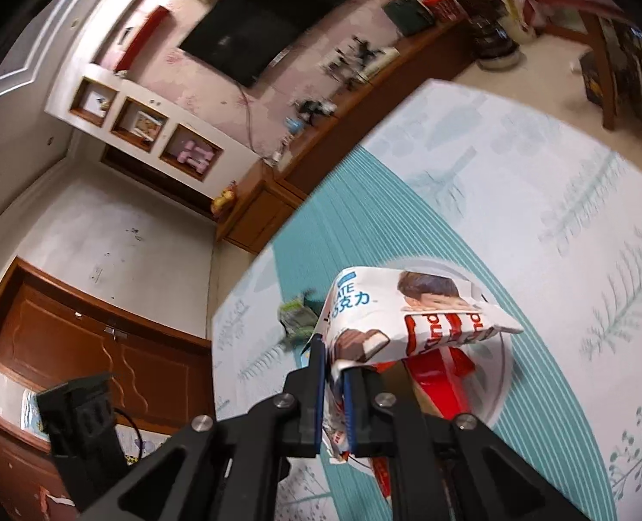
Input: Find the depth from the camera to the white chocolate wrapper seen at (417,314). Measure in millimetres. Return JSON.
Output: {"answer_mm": 105}
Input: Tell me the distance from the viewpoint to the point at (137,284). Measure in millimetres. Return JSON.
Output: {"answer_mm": 1944}
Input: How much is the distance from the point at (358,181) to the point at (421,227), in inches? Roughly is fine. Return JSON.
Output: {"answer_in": 5}
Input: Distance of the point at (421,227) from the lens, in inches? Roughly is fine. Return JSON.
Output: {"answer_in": 9}
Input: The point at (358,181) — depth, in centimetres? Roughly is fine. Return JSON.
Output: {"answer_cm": 35}
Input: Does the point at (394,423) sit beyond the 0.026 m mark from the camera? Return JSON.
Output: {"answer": true}
